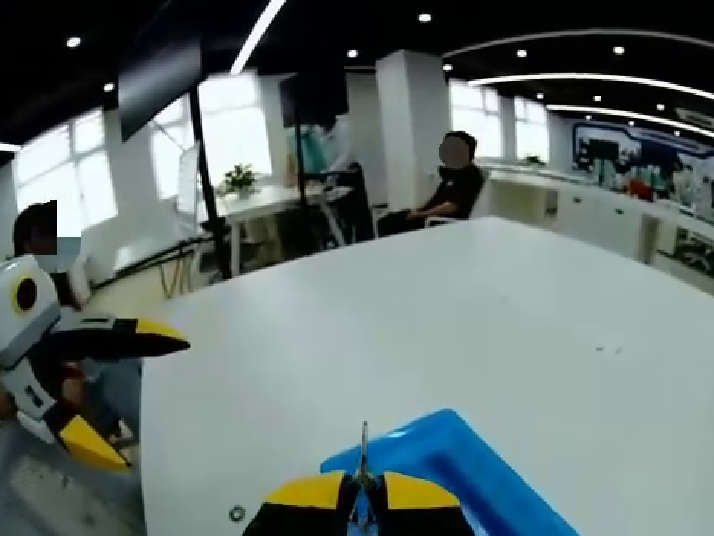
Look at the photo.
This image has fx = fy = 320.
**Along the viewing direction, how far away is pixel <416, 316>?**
From the viewpoint of this photo, pixel <416, 316> is 502 mm away.

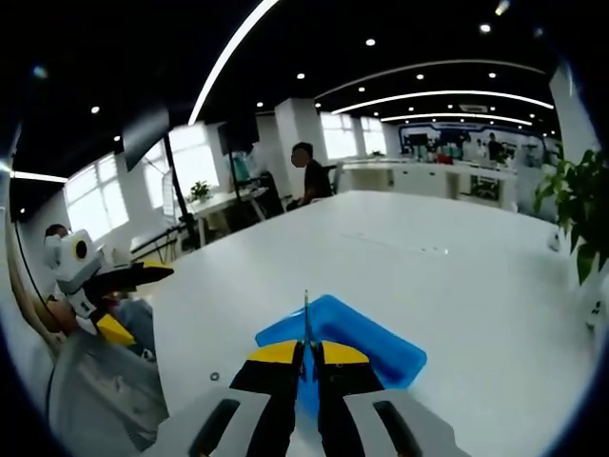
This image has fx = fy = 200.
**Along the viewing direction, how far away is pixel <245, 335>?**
From the viewpoint of this photo, pixel <245, 335> is 294 mm away.

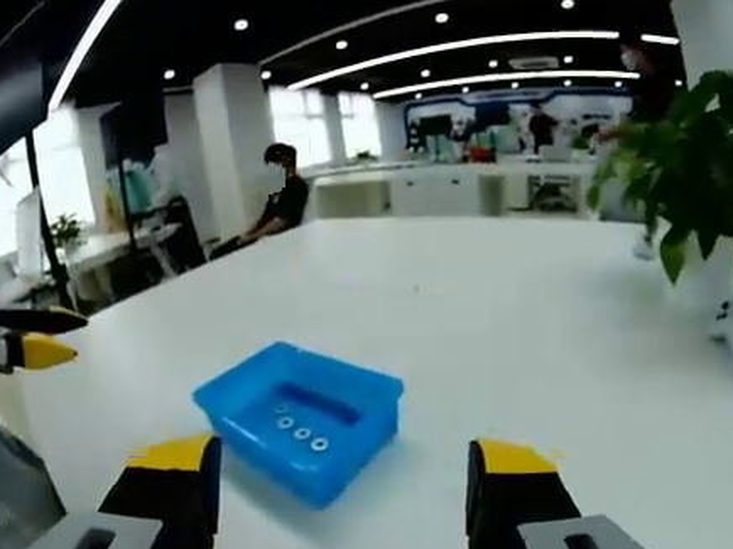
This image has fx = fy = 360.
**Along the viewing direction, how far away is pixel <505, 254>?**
From the viewpoint of this photo, pixel <505, 254> is 722 mm away.

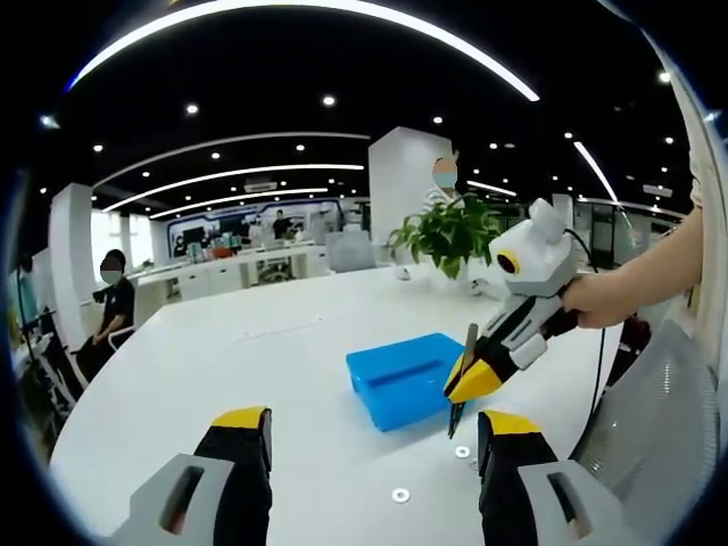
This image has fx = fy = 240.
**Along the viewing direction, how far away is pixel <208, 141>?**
From the viewpoint of this photo, pixel <208, 141> is 2455 mm away.

